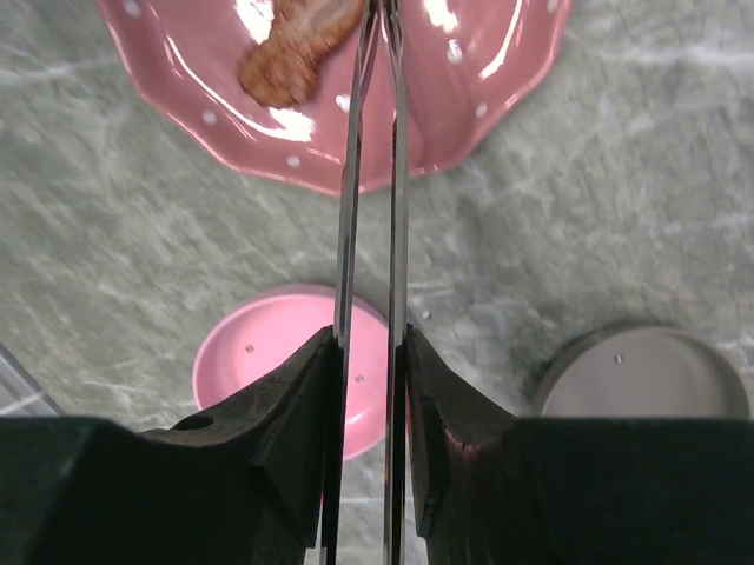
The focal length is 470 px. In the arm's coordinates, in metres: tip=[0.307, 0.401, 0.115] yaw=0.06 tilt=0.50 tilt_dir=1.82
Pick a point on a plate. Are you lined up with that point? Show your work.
Plate: at (650, 371)
Spot straight below the gripper: (396, 244)
Error right in the picture ≈ 0.139 m
Error up in the picture ≈ -0.068 m
Picture right, in the arm's axes = (cos(yaw), sin(yaw)) = (cos(0.06), sin(0.06)) = (0.998, 0.060)
Picture up, in the arm's axes = (-sin(yaw), cos(yaw)) = (-0.060, 0.998)
Move = error right × picture right + error up × picture up = 0.139 × (0.998, 0.060) + (-0.068) × (-0.060, 0.998) = (0.143, -0.060) m
New position = tip + move = (0.307, 0.401) + (0.143, -0.060) = (0.450, 0.341) m
Distance to move = √(0.143² + (-0.060)²) = 0.155 m
Lined up (within 0.02 m)? 0.155 ≥ 0.02, so no
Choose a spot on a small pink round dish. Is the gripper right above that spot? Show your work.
Small pink round dish: at (257, 336)
Spot straight below the gripper: (396, 244)
Error right in the picture ≈ -0.074 m
Error up in the picture ≈ -0.049 m
Picture right, in the arm's axes = (cos(yaw), sin(yaw)) = (cos(0.06), sin(0.06)) = (0.998, 0.060)
Picture up, in the arm's axes = (-sin(yaw), cos(yaw)) = (-0.060, 0.998)
Move = error right × picture right + error up × picture up = -0.074 × (0.998, 0.060) + (-0.049) × (-0.060, 0.998) = (-0.071, -0.053) m
New position = tip + move = (0.307, 0.401) + (-0.071, -0.053) = (0.236, 0.348) m
Distance to move = √((-0.071)² + (-0.053)²) = 0.089 m
Lined up (within 0.02 m)? 0.089 ≥ 0.02, so no
